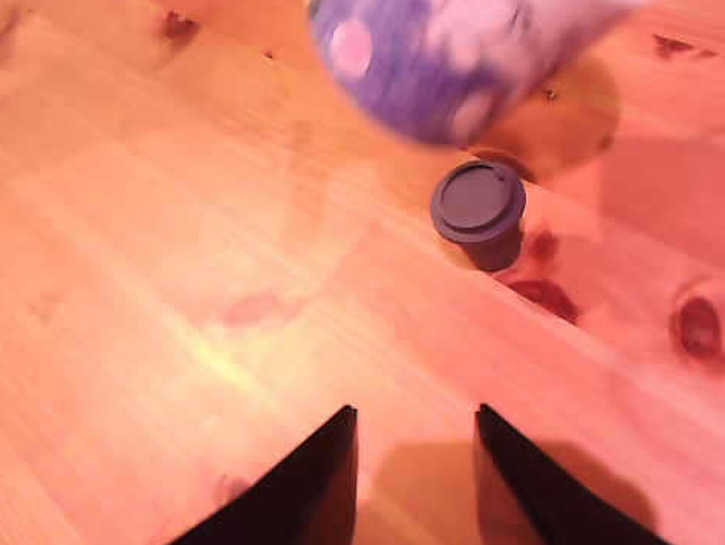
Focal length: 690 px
**Question:** So which is further, the blurred cup at (x=479, y=19) or the capsule at (x=479, y=207)?
A: the capsule B: the blurred cup
**Answer:** A

**Question:** How far is the point at (x=97, y=531) from where the picture was taken?
A: 154 mm B: 299 mm
**Answer:** B

**Question:** What is the depth value of the point at (x=696, y=42)?
A: 834 mm B: 503 mm C: 303 mm D: 183 mm
**Answer:** C

**Question:** Find the depth of the point at (x=100, y=259).
A: 185 mm B: 378 mm
**Answer:** B

**Question:** From where this photo was taken, how far away is the point at (x=692, y=305)?
A: 135 mm B: 72 mm C: 251 mm
**Answer:** C

